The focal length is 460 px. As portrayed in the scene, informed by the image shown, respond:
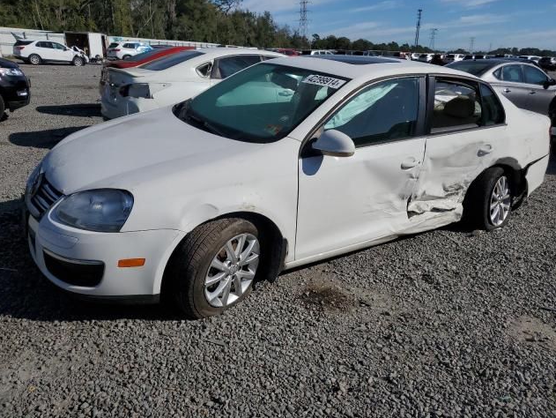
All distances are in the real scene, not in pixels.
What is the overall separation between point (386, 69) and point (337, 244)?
55.1 inches

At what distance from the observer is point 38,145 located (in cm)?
693

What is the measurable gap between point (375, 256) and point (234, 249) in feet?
5.05

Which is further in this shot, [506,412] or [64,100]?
[64,100]

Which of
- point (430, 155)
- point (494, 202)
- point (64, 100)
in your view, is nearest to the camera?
point (430, 155)

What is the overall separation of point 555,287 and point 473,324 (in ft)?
3.35

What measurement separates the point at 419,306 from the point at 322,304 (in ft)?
2.29

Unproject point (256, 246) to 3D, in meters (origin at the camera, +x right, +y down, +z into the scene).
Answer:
(-0.14, 0.24, 2.98)

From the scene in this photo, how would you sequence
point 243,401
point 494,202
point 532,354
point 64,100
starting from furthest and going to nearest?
1. point 64,100
2. point 494,202
3. point 532,354
4. point 243,401

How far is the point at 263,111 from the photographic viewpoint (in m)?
3.41

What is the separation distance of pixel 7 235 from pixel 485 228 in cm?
427

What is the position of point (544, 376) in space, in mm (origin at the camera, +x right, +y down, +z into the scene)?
(1508, 946, 2606)

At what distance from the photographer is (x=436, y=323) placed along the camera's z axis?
305cm

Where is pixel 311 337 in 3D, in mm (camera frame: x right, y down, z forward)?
(205, 786, 2822)

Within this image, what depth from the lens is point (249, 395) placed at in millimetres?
2332

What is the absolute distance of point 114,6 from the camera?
7771 centimetres

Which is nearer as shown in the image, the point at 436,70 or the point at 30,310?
the point at 30,310

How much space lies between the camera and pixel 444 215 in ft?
13.3

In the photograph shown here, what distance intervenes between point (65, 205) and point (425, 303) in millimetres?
2446

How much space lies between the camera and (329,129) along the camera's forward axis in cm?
312

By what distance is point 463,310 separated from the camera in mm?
3208

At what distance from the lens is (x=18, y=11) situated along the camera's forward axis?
6704 cm

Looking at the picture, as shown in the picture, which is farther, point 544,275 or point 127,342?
point 544,275
